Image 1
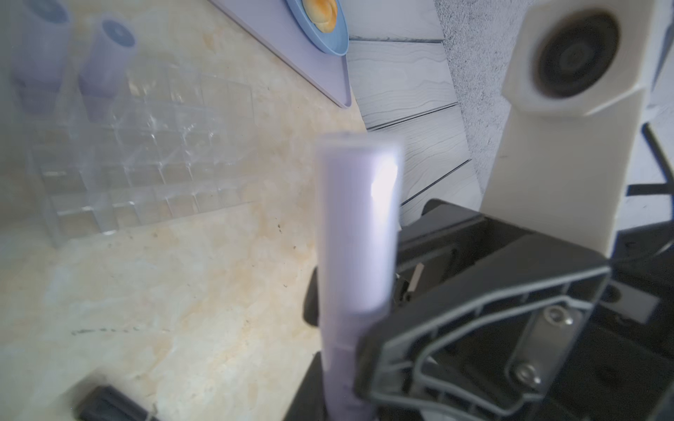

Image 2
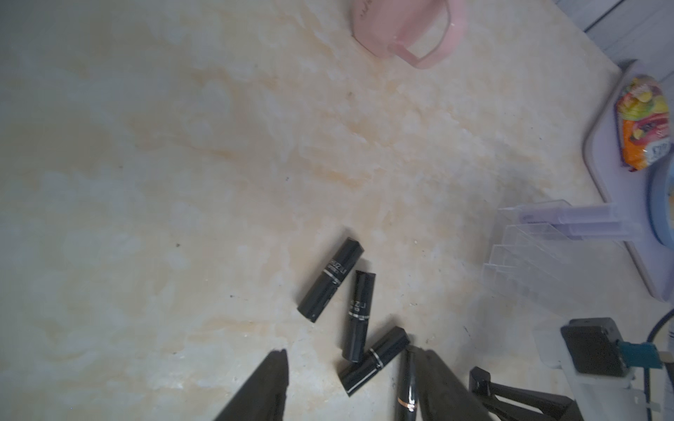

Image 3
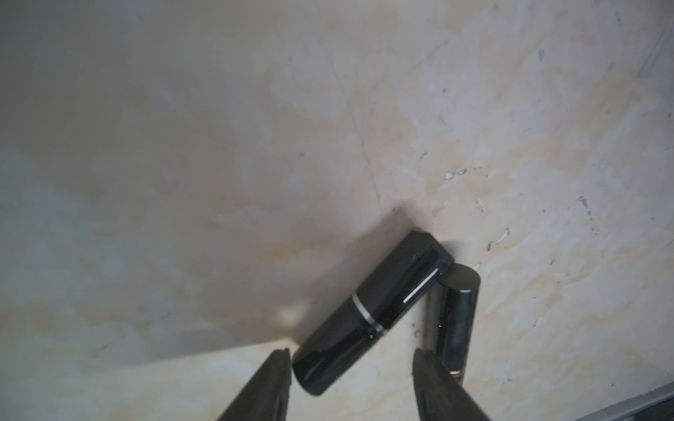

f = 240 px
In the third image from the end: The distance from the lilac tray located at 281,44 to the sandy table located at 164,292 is 364 millimetres.
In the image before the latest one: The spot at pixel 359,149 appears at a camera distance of 233 millimetres.
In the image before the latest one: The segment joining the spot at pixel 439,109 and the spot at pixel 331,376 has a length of 288 millimetres.
